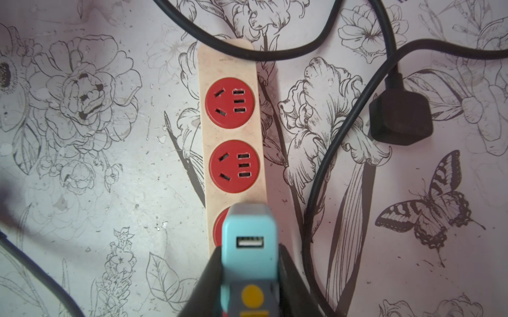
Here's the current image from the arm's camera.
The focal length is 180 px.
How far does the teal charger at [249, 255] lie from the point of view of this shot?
0.079 m

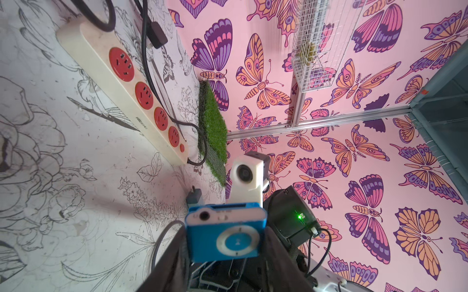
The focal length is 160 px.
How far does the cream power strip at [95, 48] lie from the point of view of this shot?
0.168 m

